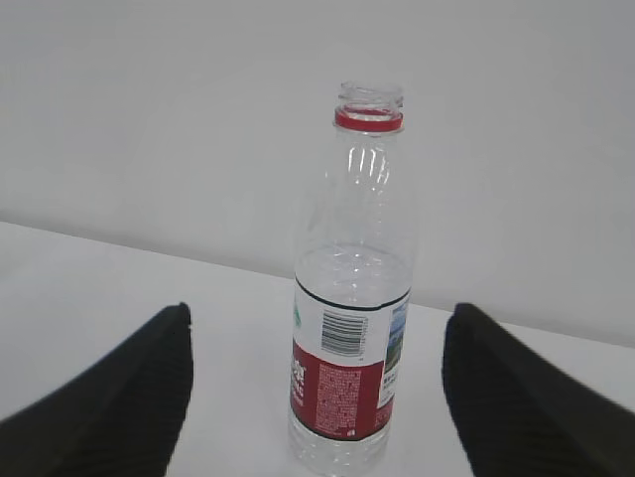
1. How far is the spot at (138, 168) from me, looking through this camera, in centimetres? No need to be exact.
Roughly 51 cm from the viewpoint.
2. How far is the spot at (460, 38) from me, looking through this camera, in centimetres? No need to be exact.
Roughly 37 cm from the viewpoint.
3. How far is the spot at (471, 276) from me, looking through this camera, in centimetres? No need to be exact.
Roughly 45 cm from the viewpoint.
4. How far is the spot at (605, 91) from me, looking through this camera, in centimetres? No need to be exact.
Roughly 36 cm from the viewpoint.
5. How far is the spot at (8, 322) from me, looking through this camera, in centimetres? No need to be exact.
Roughly 41 cm from the viewpoint.
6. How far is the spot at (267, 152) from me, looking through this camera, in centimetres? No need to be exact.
Roughly 46 cm from the viewpoint.
